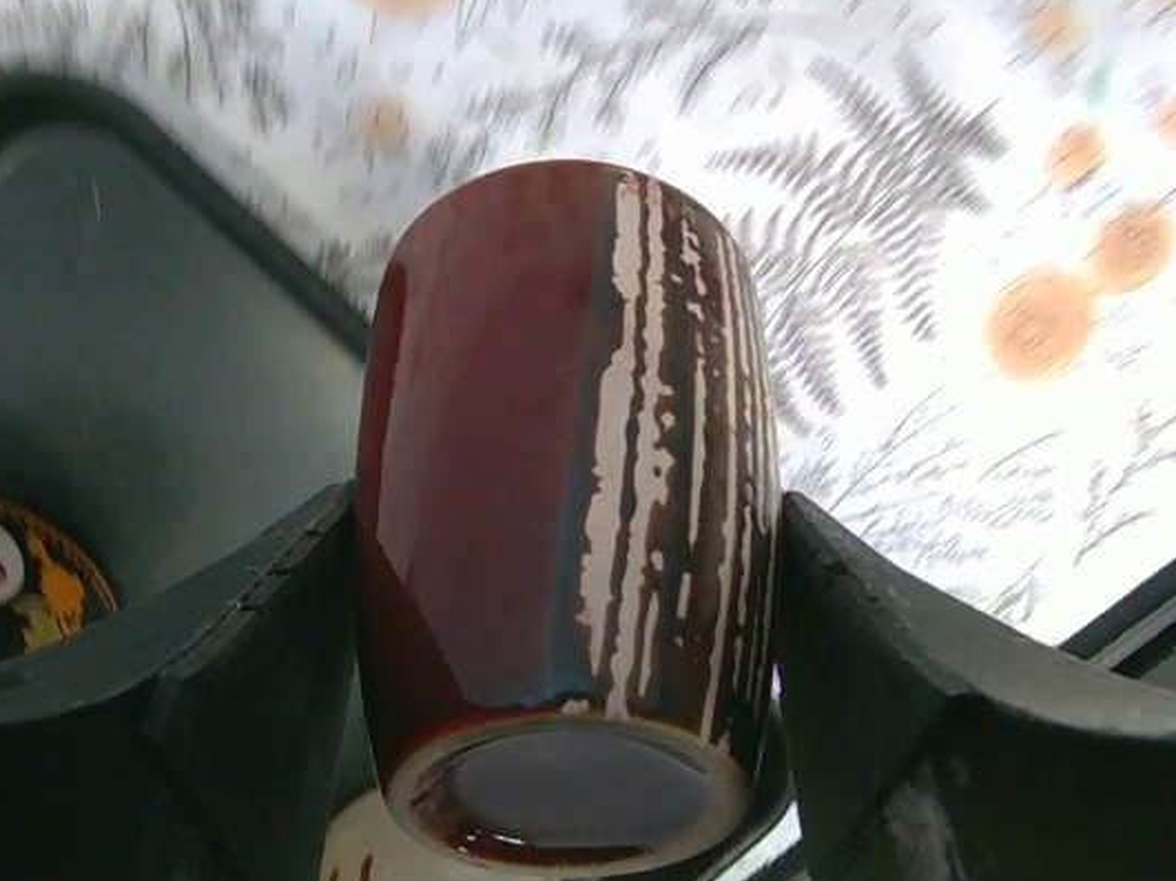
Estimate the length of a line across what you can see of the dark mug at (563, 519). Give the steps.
Actual span ~ 5.1 cm
Endpoints: (359, 519), (774, 519)
Apparent span = 774 - 359 = 415 px
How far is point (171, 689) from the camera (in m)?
0.076
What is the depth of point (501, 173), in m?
0.141
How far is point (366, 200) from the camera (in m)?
0.285
